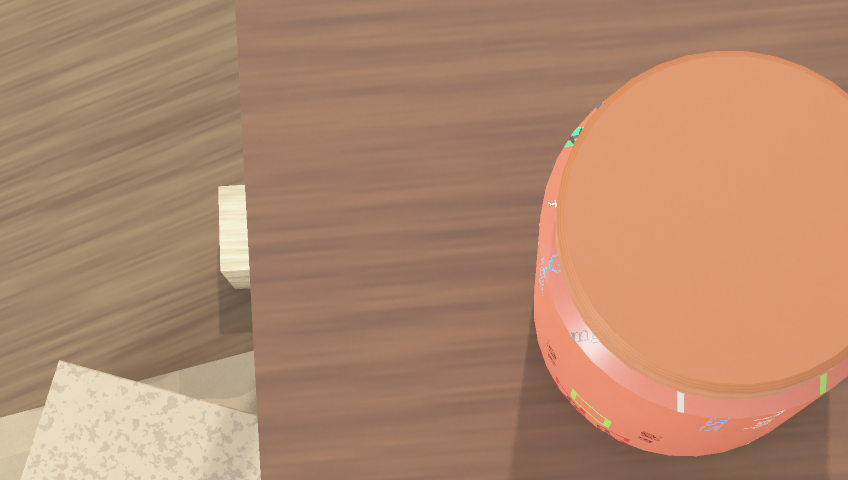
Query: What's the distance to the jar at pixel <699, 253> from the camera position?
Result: 15.5 inches.
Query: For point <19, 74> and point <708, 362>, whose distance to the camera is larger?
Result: Point <19, 74>.
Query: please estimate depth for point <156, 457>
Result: 34.6 inches.
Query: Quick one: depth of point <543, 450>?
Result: 20.1 inches.
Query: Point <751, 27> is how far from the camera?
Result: 21.1 inches.
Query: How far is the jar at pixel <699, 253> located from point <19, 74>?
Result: 27.0 inches.
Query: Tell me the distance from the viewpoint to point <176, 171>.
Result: 38.8 inches.
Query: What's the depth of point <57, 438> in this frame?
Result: 34.8 inches.
